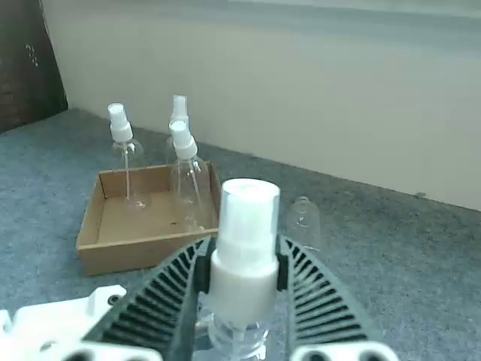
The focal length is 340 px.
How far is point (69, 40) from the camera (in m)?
0.649
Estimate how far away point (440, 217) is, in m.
0.438
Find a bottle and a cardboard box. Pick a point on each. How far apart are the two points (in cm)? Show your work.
Bottle: pixel (128, 150), depth ~ 41.1 cm
Cardboard box: pixel (121, 227), depth ~ 41.8 cm
Gap across the image ~ 9.5 cm
Depth gap = 41.8 - 41.1 = 0.7 cm
Distance = sqrt(gap across the image**2 + depth gap**2) = sqrt(9.5**2 + 0.7**2) = 9.5 cm
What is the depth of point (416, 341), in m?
0.296
